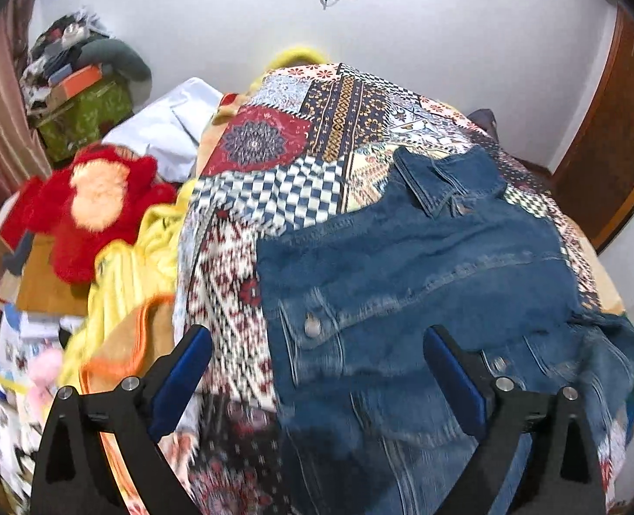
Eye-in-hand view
[request] Depth of the surface at 141,240 from the viewer? Answer in inches. Use a full sentence.
[reply] The estimated depth of the surface at 141,240 from the camera is 14.1 inches.
[request] Find the depth of the surface at 347,280. Answer in inches. Use a full sentence.
[reply] The surface at 347,280 is at a depth of 11.5 inches.
[request] Can you tell how far the surface at 246,216 is from the camera? Answer in inches. Use a full sentence.
[reply] Along the camera's viewing axis, the surface at 246,216 is 13.2 inches out.
